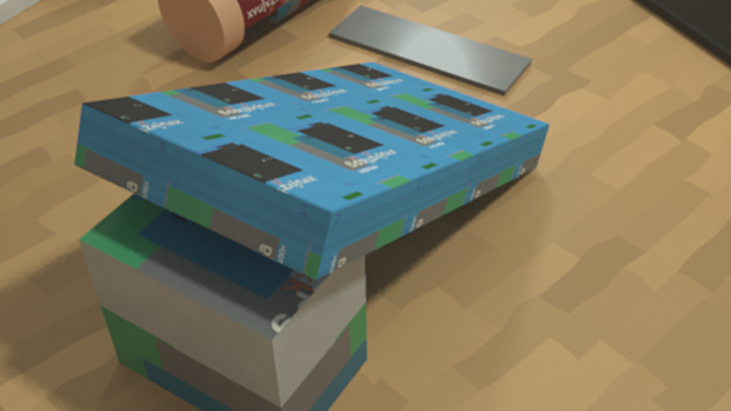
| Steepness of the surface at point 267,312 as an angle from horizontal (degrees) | 0 |
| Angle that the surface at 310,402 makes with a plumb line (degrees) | 0 |
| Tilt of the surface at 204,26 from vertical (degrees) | 0 |
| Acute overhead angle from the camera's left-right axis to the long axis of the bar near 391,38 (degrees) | 32 |
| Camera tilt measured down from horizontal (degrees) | 44 |
